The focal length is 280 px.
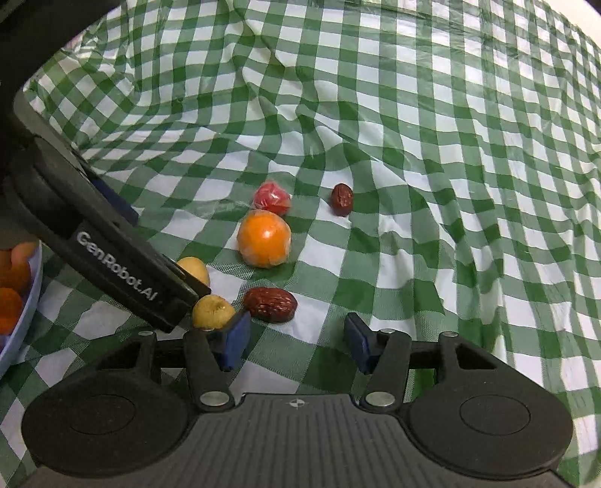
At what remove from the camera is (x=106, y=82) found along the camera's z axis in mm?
335

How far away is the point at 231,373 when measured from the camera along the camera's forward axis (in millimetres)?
136

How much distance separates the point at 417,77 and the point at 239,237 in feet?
1.212

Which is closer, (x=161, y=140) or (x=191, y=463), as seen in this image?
(x=191, y=463)

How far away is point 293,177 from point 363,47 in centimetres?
26.3

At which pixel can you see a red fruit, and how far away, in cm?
(272, 198), 23.1 cm

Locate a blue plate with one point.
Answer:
(22, 323)

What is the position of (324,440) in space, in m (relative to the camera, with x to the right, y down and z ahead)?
(0.005, 0.036, 0.045)

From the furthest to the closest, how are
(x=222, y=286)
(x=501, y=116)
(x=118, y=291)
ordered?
(x=501, y=116)
(x=222, y=286)
(x=118, y=291)

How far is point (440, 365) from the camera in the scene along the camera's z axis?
0.072m

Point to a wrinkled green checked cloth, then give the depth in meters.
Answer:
(431, 150), 0.330 meters

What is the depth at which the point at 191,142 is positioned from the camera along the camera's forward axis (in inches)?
13.13

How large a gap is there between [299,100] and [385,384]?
0.364 meters

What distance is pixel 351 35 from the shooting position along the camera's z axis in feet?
1.109

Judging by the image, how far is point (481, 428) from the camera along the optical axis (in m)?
0.040

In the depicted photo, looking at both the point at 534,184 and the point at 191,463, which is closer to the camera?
the point at 191,463

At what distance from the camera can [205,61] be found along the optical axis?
0.360 m

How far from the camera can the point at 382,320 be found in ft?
0.547

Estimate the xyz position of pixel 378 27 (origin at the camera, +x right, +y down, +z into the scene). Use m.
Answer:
(0.127, -0.360, 0.332)

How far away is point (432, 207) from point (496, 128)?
0.220 metres
